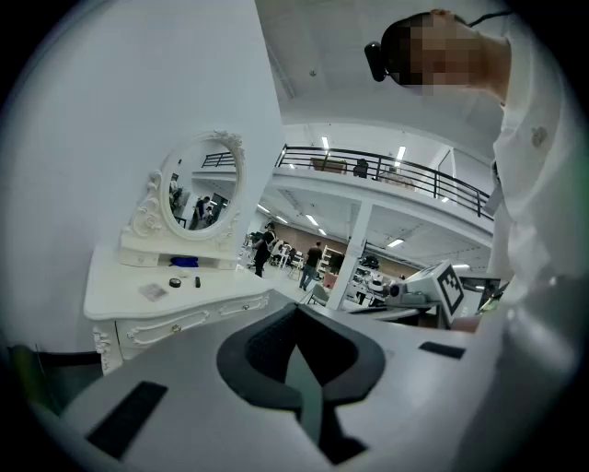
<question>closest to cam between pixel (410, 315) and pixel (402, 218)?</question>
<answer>Pixel (410, 315).</answer>
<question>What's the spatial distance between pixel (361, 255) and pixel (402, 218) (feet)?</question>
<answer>Approximately 4.7ft.</answer>
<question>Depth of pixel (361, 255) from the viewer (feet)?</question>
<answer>Approximately 8.2ft.</answer>
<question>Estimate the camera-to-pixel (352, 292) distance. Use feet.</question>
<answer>Approximately 9.3ft.</answer>
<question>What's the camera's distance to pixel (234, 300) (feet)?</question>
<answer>Approximately 2.1ft.</answer>
